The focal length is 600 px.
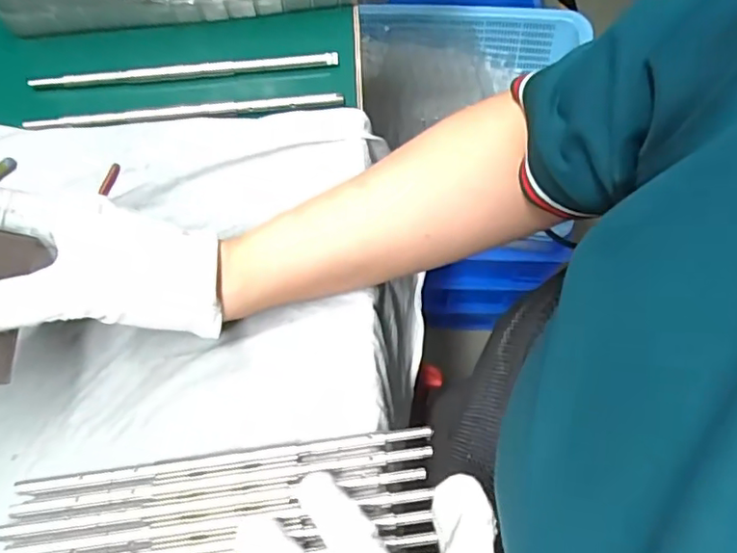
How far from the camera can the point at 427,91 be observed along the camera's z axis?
770 millimetres

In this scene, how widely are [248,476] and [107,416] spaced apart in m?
0.085

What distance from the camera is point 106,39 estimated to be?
42.0 cm

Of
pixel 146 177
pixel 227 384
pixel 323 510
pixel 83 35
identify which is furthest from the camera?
pixel 83 35

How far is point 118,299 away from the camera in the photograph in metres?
0.277

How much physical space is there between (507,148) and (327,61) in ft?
0.530

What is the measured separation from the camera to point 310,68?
1.362ft

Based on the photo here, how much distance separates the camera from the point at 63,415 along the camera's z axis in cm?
32.3

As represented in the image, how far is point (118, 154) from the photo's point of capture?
1.265 ft

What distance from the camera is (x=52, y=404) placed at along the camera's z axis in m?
0.326

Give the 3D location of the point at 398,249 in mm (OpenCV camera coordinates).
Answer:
(16, -15, 322)

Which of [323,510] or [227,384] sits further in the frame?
[227,384]

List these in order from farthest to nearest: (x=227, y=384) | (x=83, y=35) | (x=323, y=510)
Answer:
(x=83, y=35), (x=227, y=384), (x=323, y=510)

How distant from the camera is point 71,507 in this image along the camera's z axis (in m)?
0.300

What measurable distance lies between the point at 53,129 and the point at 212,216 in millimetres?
125

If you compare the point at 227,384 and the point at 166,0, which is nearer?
the point at 227,384

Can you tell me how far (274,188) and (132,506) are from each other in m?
0.199

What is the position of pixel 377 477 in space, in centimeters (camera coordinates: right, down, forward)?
(0.4, 10.2, 30.4)

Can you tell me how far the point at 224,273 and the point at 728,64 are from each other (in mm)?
228

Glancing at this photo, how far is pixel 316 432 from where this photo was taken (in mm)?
316

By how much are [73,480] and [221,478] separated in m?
0.076

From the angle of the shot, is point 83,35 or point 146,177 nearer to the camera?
point 146,177

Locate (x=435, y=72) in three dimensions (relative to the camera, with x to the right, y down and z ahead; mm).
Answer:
(90, -271, 794)
